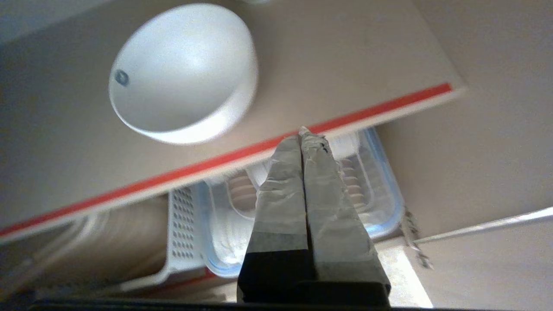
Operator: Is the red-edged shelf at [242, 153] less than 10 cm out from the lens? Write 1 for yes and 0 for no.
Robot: 0
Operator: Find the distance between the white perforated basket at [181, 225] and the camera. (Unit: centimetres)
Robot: About 51.7 cm from the camera.
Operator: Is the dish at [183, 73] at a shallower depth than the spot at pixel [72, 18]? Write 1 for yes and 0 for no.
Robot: 1
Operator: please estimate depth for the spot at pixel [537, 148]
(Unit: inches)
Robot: Maybe 5.9 in.
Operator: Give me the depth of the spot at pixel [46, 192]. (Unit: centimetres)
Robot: About 28.7 cm from the camera.
